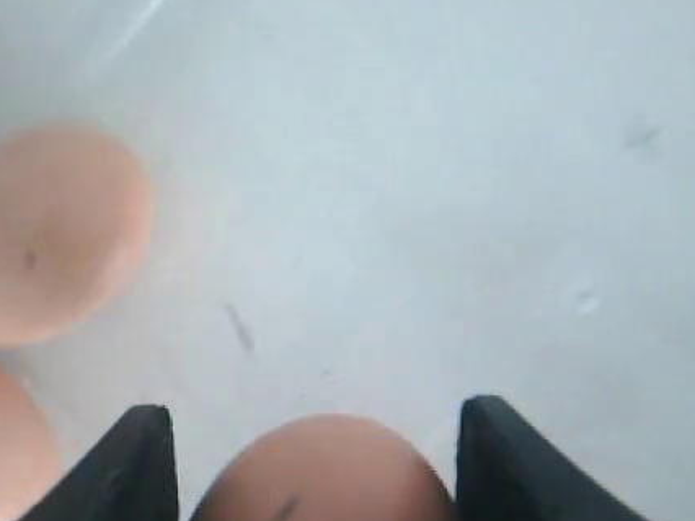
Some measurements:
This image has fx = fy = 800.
<question>Determine whether the spot at pixel (128, 342) is located at a distance greater than 15 cm from the camera.</question>
<answer>Yes</answer>
<question>Please tell me the depth of the spot at pixel (570, 206) as seen from the camera. Use centimeters.</question>
<answer>Around 20.0 cm</answer>
<question>How far does the camera sit from the spot at pixel (97, 18) in centimeters?</question>
<answer>Around 20.6 cm</answer>
